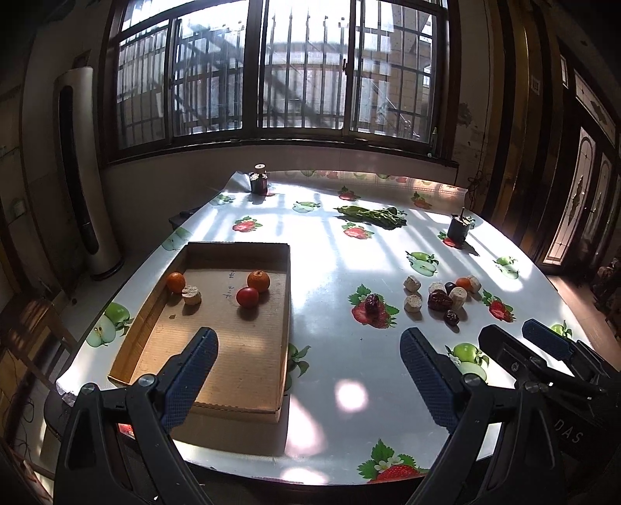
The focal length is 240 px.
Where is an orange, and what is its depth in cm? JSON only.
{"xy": [257, 279], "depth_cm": 34.8}
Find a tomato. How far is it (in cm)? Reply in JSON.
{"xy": [247, 297], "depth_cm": 32.0}
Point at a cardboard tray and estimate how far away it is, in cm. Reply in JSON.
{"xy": [244, 384], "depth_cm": 23.2}
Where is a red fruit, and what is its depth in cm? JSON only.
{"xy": [244, 227], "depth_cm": 55.4}
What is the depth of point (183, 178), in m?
1.38
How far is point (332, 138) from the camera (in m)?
1.33
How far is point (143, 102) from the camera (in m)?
1.18
